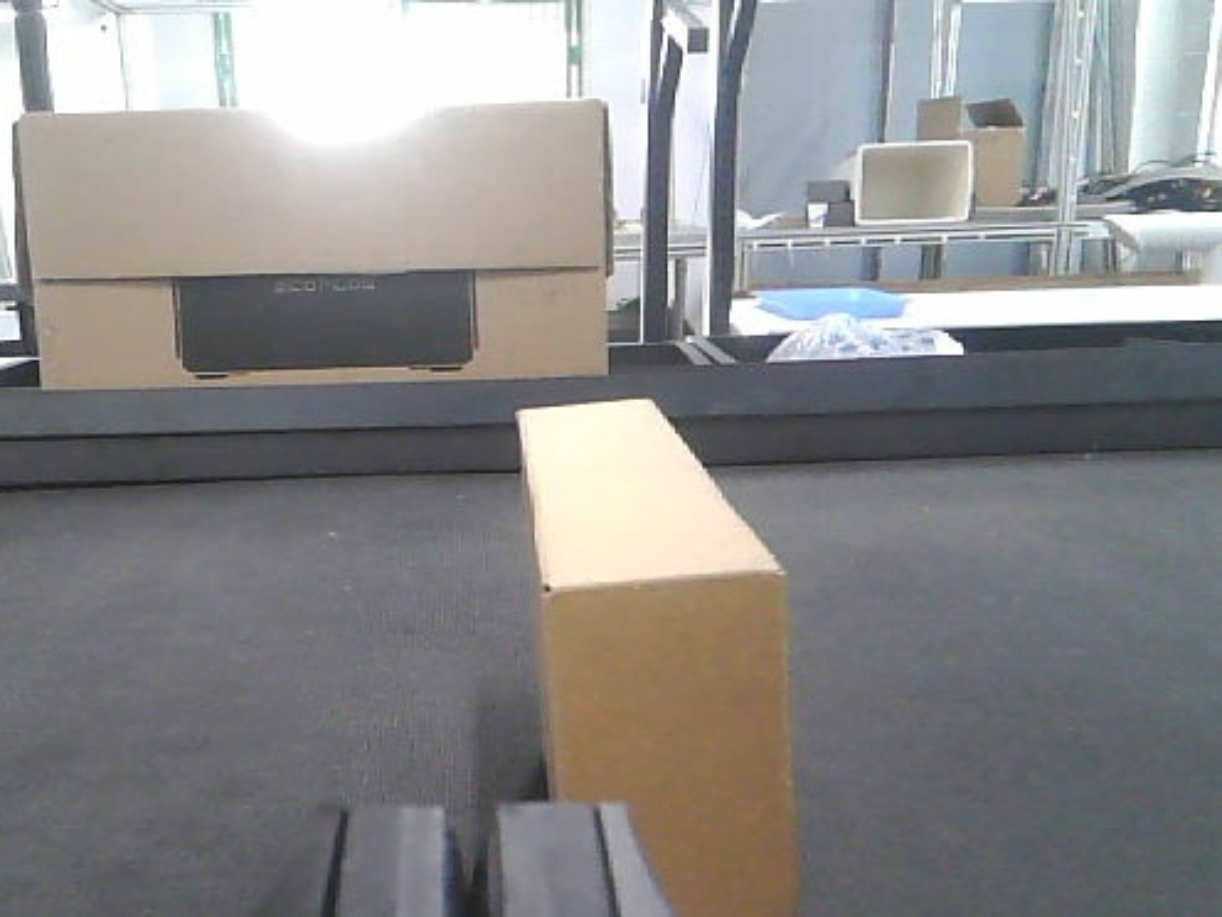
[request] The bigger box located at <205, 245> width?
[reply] ~0.191 metres.
